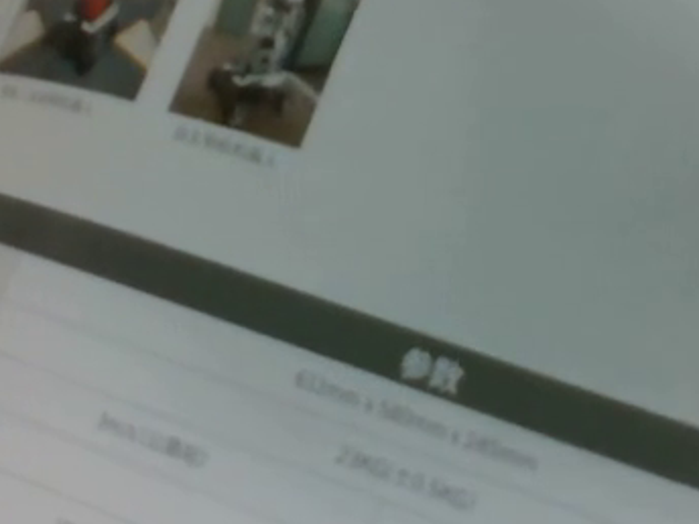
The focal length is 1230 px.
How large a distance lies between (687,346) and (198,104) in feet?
0.264

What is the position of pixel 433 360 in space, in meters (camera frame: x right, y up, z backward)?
(0.011, -0.013, -0.161)

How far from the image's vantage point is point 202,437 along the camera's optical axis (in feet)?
0.554

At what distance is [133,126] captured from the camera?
18.9 centimetres

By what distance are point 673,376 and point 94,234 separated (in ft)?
0.286

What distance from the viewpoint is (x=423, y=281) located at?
0.540ft

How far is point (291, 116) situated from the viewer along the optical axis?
179 mm

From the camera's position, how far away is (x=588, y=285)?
0.157 meters

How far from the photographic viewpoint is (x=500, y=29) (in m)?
0.173

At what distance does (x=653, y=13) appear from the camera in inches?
6.55

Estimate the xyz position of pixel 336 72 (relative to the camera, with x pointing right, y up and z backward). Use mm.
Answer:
(-2, 27, -179)

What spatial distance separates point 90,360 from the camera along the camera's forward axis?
0.179m

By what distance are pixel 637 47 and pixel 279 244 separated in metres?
0.056

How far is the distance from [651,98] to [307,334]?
0.056 meters

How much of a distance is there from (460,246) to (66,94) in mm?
71

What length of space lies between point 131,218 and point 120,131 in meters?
0.015

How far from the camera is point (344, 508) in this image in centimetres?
15.9

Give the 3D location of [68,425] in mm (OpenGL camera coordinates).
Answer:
(-39, -23, -177)
